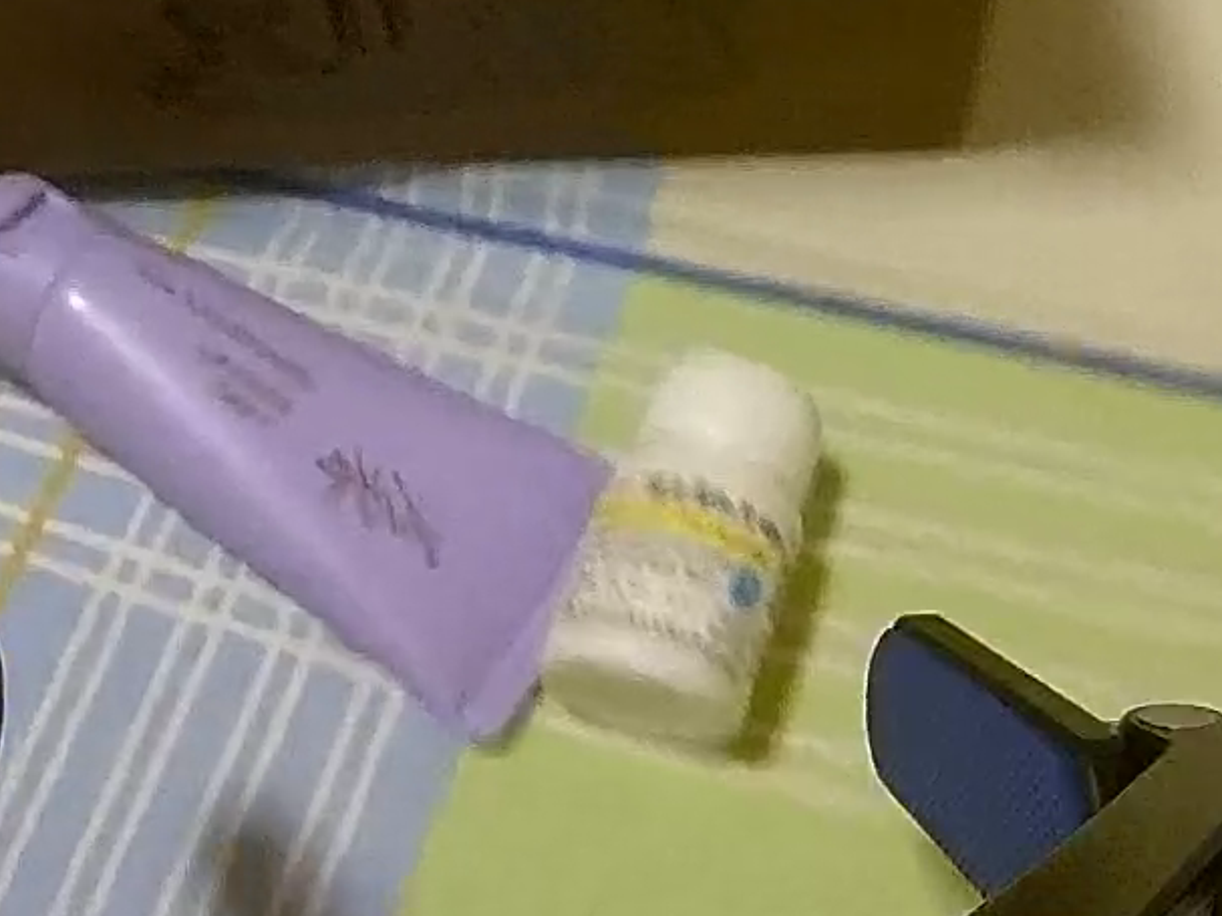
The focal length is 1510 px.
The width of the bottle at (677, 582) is 1.0 inches.
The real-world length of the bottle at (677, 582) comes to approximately 2.0 inches.
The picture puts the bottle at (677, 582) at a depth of 7.1 inches.
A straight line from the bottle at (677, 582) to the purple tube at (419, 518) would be 1.6 inches long.
